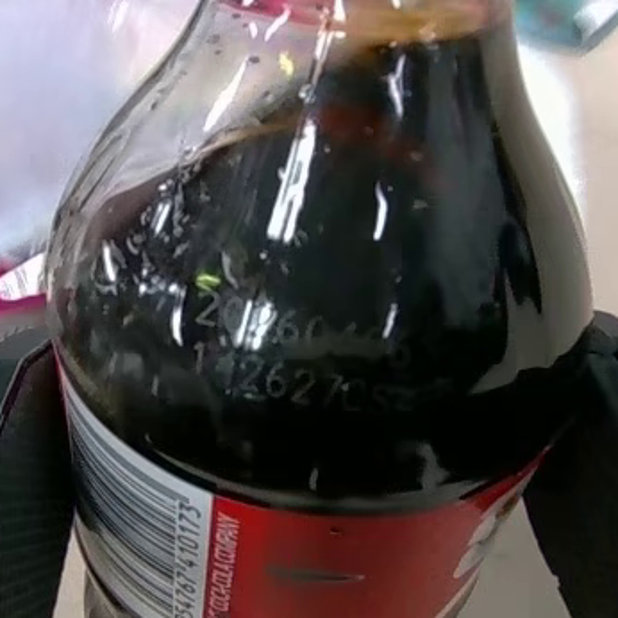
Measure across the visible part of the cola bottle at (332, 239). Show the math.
True span ≈ 5.4 cm
Endpoints: (52, 239), (581, 239)
Apparent span = 581 - 52 = 529 px
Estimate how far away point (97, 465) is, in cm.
6.9
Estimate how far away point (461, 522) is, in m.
0.07
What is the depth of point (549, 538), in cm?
7.9
